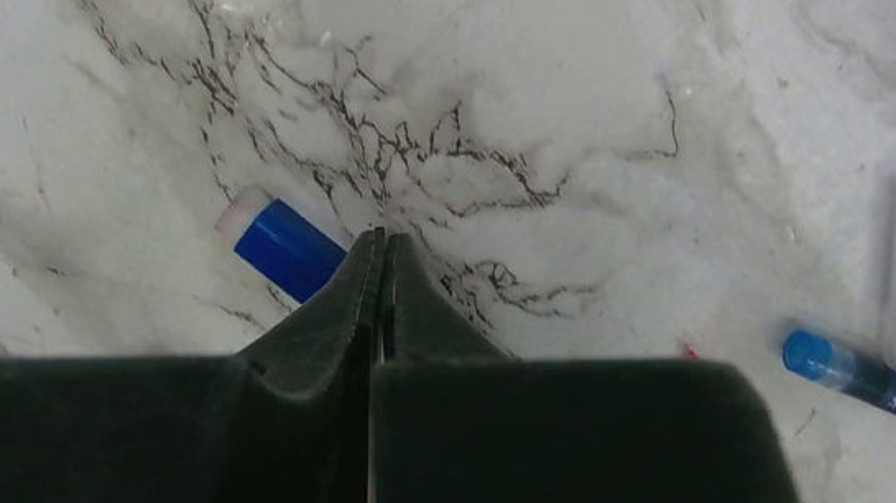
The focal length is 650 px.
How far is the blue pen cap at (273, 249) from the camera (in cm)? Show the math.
Actual span ≈ 1.5 cm
Edge pixels: (258, 269), (300, 216)
Apparent span = sqrt((300 - 258)^2 + (269 - 216)^2) = 68 px
Distance from the camera = focal length * actual span / apparent span = 650 * 1.5 / 68 = 14.3 cm
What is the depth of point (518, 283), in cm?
15.0
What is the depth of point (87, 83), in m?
0.15
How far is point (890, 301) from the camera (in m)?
0.14
